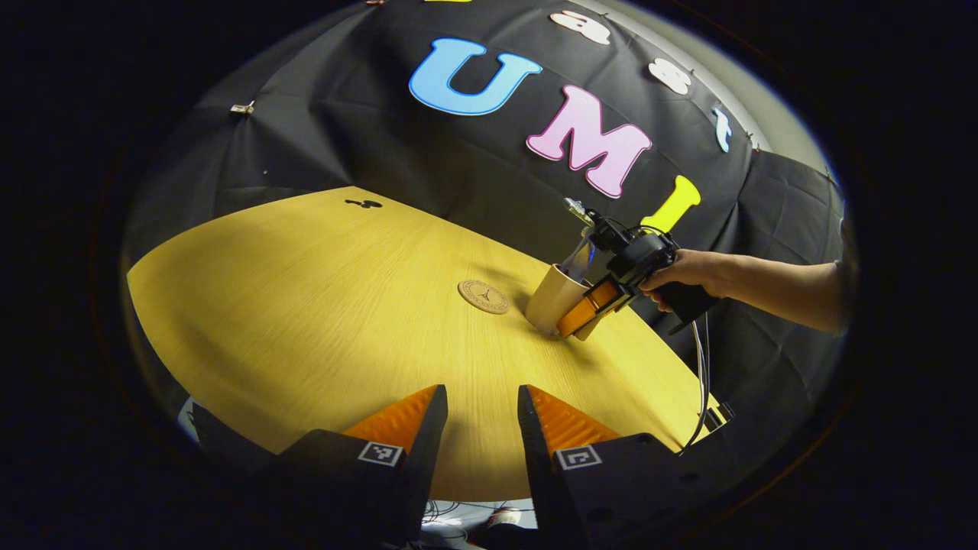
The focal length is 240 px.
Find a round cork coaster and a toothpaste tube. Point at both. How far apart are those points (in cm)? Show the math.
Round cork coaster: at (484, 296), depth ~ 39.1 cm
Toothpaste tube: at (579, 260), depth ~ 38.3 cm
Offset in the image plane ~ 17.1 cm
Depth offset = 39.1 - 38.3 = 0.8 cm
Distance = sqrt(offset in the image plane**2 + depth offset**2) = sqrt(17.1**2 + 0.8**2) = 17.1 cm
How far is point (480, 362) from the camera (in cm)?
24.4
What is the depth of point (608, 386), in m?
0.293
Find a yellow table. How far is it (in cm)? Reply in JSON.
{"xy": [306, 321], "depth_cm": 17.5}
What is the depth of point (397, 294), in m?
0.289
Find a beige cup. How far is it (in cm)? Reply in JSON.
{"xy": [552, 299], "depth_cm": 36.7}
